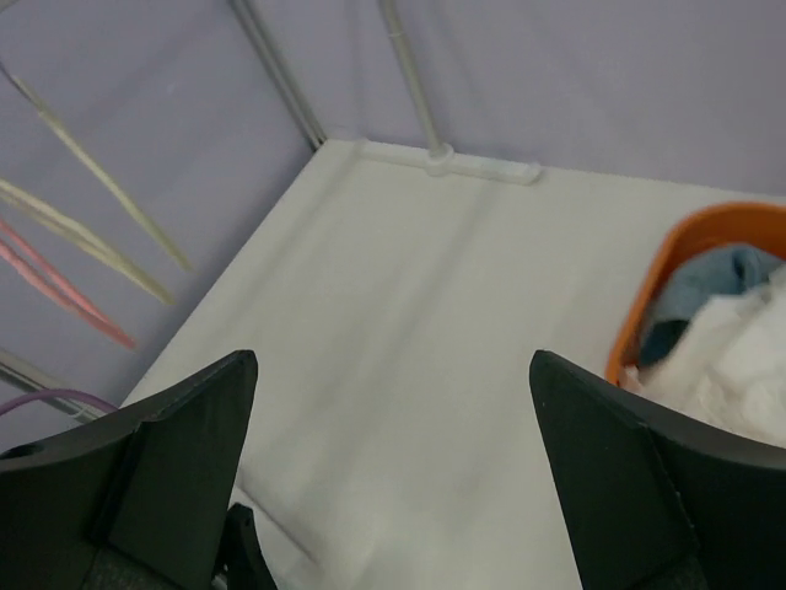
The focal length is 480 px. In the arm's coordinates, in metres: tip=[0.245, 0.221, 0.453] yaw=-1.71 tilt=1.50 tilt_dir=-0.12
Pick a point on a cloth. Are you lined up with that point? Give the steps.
Cloth: pixel (732, 269)
Spot straight below the gripper: (541, 559)
Offset right in the image ≈ 0.222 m
Offset up in the image ≈ 0.202 m
Image right, in the arm's axes = (cos(yaw), sin(yaw)) = (cos(-1.71), sin(-1.71)) = (-0.139, -0.990)
Image up, in the arm's axes = (-sin(yaw), cos(yaw)) = (0.990, -0.139)
Move = offset right · image right + offset up · image up = 0.222 · (-0.139, -0.990) + 0.202 · (0.990, -0.139) = (0.169, -0.248) m
New position = tip + move = (0.245, 0.221) + (0.169, -0.248) = (0.414, -0.027) m
Distance to move = √(0.169² + (-0.248)²) = 0.300 m
Lined up (within 0.02 m)? 0.300 ≥ 0.02, so no
